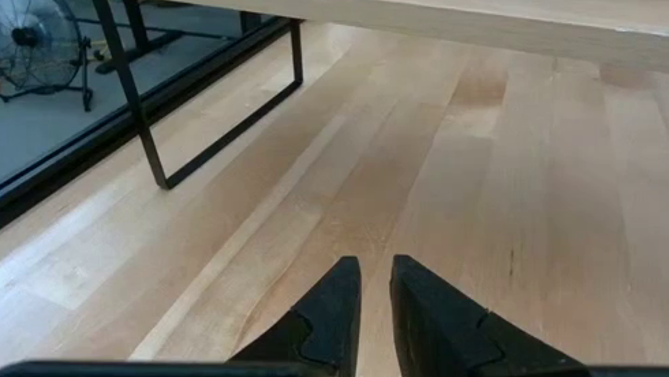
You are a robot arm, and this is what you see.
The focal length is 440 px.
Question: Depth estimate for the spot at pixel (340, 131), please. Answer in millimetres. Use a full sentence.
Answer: The camera sees the spot at pixel (340, 131) at a depth of 390 millimetres.

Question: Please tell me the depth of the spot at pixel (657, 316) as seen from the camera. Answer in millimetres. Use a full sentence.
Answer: Looking through the camera, the spot at pixel (657, 316) is about 229 millimetres away.

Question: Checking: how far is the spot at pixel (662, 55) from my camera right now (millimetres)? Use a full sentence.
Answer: The image puts the spot at pixel (662, 55) at a depth of 149 millimetres.

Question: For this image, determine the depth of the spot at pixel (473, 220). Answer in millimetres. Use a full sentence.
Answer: In this image, the depth of the spot at pixel (473, 220) is roughly 293 millimetres.

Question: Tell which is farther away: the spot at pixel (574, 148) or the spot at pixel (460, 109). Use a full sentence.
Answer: Of the two, the spot at pixel (574, 148) and the spot at pixel (460, 109), the farther is the spot at pixel (460, 109).

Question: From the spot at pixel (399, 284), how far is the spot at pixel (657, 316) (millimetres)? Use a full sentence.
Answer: The segment joining the spot at pixel (399, 284) and the spot at pixel (657, 316) has a length of 212 millimetres.

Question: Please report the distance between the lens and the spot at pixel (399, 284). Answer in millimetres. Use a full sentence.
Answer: The distance between the lens and the spot at pixel (399, 284) is 94 millimetres.

